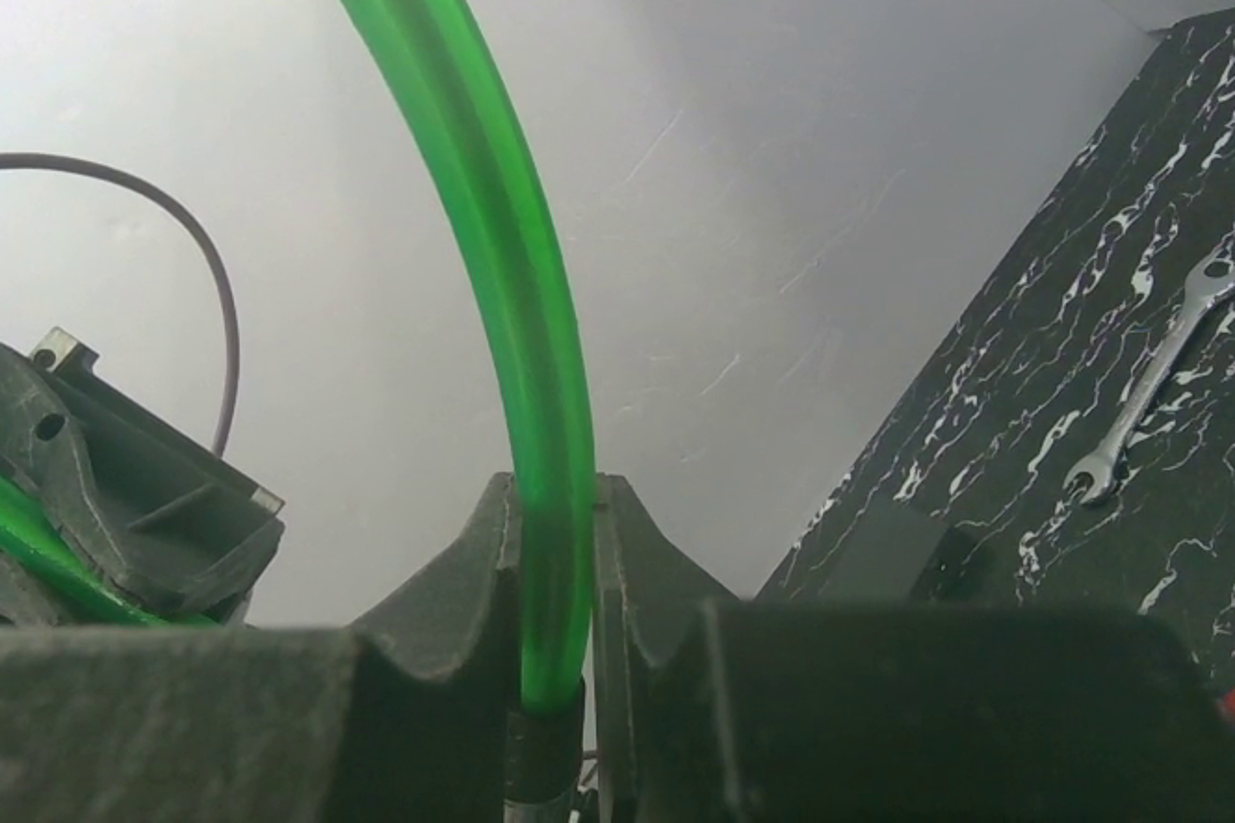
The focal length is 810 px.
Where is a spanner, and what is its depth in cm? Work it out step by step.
Position in the image: (1208, 288)
Edges: (1079, 501), (1218, 274)
Size in pixels = √((1218 - 1079)² + (501 - 274)²) = 266 px
Actual size ≈ 16.4 cm
Distance from the camera = focal length × actual size / size in pixels = 810 × 16.4 / 266 = 49.9 cm
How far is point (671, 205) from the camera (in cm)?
76.7
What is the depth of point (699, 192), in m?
0.765
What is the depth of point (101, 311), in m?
0.778
